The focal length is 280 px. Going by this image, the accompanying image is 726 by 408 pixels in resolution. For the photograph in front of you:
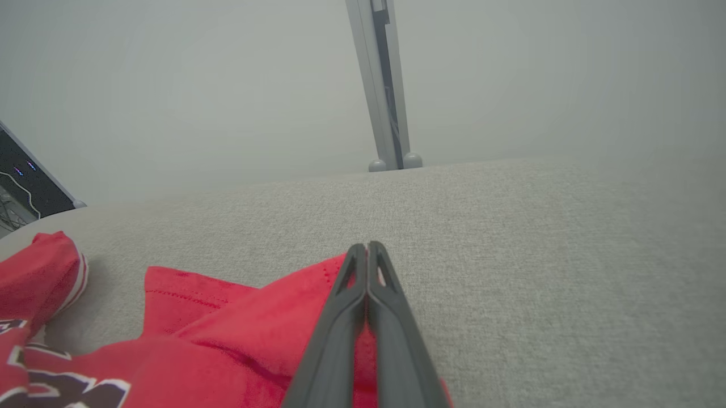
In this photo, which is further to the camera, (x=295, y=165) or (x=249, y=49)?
(x=295, y=165)

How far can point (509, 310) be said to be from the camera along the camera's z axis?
0.460 feet

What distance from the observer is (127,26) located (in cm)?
50.5

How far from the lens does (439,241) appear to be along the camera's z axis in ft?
0.62

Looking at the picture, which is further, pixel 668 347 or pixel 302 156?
pixel 302 156

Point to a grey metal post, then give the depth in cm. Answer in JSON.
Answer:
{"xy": [385, 85], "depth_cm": 51.0}

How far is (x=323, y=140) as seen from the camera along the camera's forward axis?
0.59 metres

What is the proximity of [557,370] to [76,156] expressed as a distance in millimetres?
1097

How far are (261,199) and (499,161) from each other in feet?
0.81

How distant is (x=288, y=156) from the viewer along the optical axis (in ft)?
2.06

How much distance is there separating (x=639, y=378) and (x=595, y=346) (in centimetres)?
1.8

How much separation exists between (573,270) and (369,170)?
49.3 centimetres

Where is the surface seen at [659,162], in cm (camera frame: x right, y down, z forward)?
(24.2, -5.2, 21.7)

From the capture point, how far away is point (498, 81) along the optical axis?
1.531 feet

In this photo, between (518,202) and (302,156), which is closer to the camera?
(518,202)

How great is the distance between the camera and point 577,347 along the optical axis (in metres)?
0.12

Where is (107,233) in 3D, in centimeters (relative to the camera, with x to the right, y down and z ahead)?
(-29.2, 0.9, 31.6)

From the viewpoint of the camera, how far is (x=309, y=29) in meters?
0.46
